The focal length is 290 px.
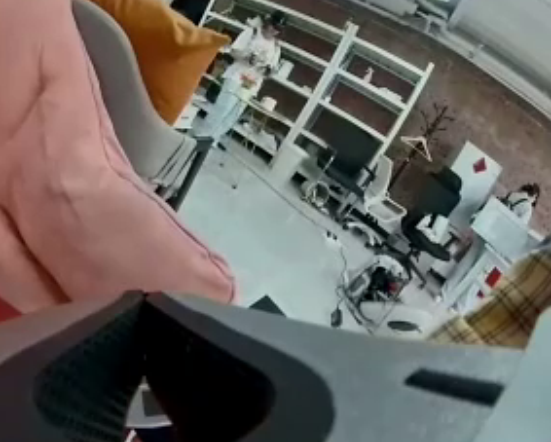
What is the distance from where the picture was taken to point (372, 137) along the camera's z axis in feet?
11.88

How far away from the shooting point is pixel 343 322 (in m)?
1.95

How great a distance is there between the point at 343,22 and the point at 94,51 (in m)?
4.23

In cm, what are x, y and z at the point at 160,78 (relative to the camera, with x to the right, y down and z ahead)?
(-18.1, -24.1, 43.5)

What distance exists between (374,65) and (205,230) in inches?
124.86

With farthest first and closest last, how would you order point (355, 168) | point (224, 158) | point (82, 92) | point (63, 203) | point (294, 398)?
point (355, 168)
point (224, 158)
point (82, 92)
point (63, 203)
point (294, 398)

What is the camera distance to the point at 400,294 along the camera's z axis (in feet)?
6.72

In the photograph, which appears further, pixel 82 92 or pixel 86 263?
pixel 82 92

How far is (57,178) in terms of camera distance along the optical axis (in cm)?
29.6

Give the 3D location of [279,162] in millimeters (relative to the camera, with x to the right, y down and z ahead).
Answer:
(66, -702, 3708)

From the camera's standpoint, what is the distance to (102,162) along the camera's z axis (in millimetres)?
343

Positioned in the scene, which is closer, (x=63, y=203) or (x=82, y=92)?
(x=63, y=203)

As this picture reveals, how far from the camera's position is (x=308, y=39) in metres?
3.65

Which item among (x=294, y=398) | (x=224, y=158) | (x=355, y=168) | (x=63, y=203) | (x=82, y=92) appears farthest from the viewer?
(x=355, y=168)

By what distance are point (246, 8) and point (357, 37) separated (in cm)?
169.3

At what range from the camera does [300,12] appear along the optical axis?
12.048ft

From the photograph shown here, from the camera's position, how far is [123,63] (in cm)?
38.9

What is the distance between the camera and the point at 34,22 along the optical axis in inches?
11.07

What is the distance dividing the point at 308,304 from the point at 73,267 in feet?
5.54

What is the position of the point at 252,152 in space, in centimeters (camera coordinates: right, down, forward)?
(-27.0, -86.3, 380.5)

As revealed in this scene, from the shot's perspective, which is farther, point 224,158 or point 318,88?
point 318,88

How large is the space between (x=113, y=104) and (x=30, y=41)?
0.595 feet

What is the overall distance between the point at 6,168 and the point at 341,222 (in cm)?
341.9
